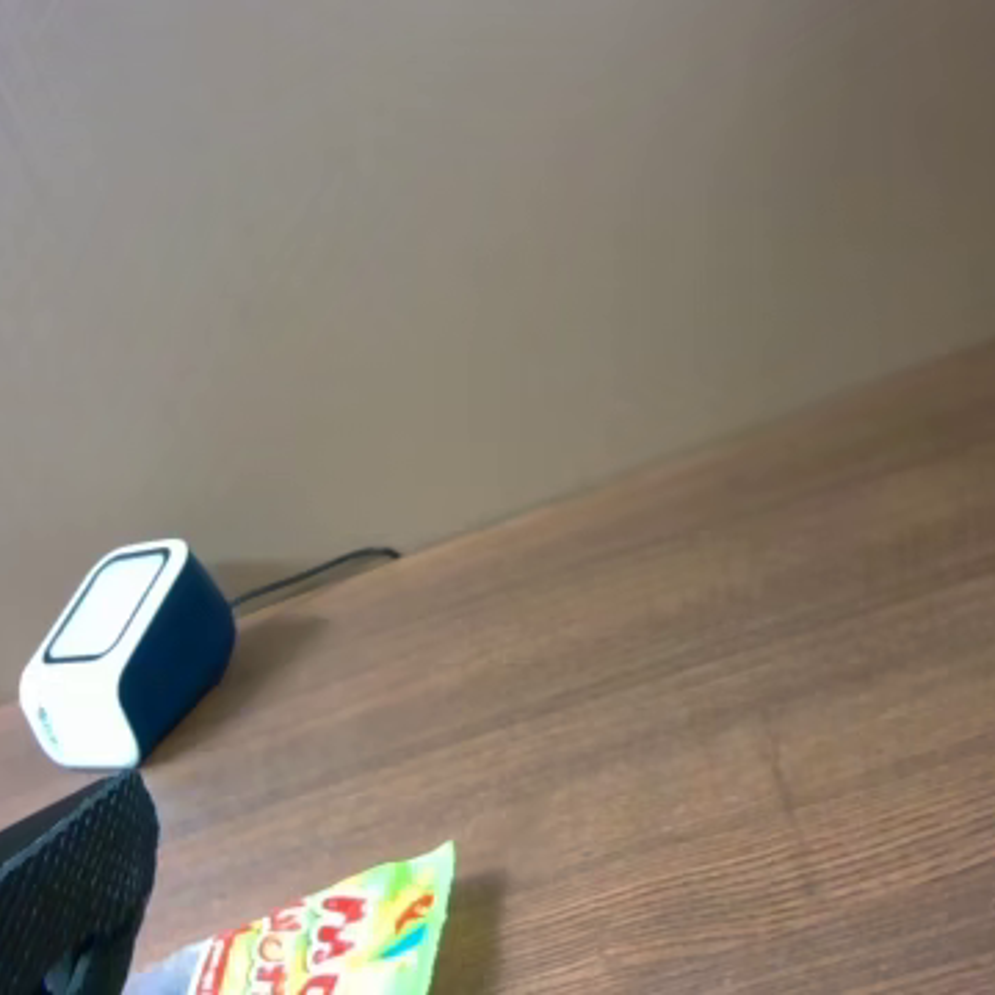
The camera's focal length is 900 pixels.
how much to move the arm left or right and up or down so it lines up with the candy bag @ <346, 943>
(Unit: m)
left: 0.083, down: 0.196
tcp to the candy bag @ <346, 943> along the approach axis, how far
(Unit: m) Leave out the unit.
0.142
